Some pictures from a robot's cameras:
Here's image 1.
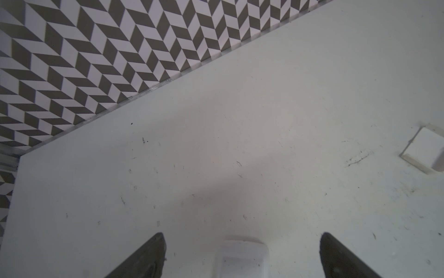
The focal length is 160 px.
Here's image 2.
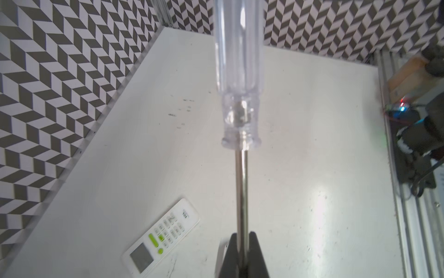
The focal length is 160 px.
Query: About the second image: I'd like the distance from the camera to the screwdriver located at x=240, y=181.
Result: 2.7 inches
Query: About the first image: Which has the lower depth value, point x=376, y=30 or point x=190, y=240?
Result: point x=190, y=240
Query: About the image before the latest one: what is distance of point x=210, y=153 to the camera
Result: 9.3 inches
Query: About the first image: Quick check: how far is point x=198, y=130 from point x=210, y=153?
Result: 1.9 inches
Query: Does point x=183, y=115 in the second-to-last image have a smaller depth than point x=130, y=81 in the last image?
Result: yes
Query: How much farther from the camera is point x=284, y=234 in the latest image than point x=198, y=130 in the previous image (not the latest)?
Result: 1.7 inches
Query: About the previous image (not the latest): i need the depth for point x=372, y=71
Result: 9.8 inches
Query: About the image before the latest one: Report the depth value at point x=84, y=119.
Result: 13.1 inches
